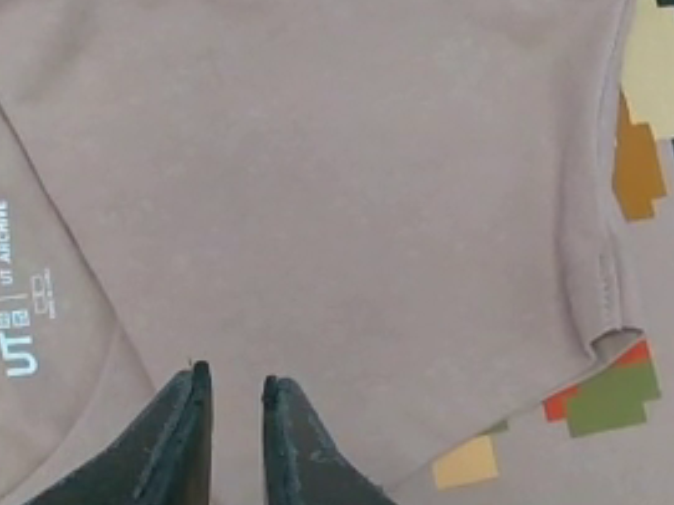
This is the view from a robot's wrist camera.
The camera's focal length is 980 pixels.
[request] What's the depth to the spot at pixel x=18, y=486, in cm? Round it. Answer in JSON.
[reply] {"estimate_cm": 28}
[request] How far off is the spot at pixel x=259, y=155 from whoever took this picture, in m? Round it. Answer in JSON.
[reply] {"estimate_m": 0.31}
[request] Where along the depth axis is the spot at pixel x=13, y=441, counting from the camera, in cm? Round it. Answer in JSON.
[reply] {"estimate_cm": 28}
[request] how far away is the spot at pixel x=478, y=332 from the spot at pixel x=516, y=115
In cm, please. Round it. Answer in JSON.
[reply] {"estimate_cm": 8}
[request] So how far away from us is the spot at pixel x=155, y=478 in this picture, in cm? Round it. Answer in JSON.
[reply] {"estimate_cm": 10}
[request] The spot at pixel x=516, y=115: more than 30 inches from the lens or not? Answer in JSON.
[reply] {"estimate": false}
